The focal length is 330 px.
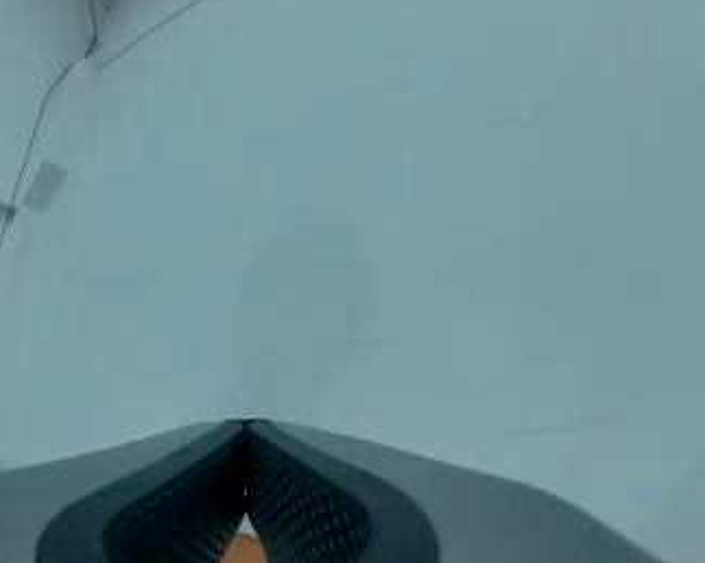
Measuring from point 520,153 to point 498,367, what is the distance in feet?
0.954

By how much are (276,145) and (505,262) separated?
0.435 metres

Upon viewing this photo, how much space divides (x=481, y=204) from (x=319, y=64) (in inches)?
16.53

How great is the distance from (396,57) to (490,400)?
22.26 inches

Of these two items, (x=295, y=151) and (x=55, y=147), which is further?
(x=55, y=147)

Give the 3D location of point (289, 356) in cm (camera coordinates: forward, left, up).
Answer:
(49.6, 9.3, -11.7)

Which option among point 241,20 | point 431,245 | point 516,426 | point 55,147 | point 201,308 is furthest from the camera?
point 55,147

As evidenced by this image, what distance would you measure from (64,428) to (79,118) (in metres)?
1.124

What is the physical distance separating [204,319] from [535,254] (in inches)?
20.86

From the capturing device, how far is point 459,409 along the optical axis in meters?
0.422

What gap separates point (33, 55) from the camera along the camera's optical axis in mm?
719

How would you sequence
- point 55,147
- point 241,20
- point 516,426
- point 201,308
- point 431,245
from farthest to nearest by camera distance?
point 55,147 → point 241,20 → point 201,308 → point 431,245 → point 516,426

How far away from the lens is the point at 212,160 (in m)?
0.623

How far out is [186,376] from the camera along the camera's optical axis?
540 millimetres

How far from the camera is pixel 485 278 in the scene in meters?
0.445

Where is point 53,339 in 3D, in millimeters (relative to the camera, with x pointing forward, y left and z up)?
(676, 830, -187)

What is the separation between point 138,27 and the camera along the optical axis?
87.2cm

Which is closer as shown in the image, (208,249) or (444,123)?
(444,123)

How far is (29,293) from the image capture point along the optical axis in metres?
0.760

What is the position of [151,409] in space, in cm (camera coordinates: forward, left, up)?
(54.7, 38.1, -26.6)

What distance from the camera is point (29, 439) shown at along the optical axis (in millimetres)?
635

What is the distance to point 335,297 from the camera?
49.5 centimetres

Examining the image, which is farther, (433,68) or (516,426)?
(433,68)
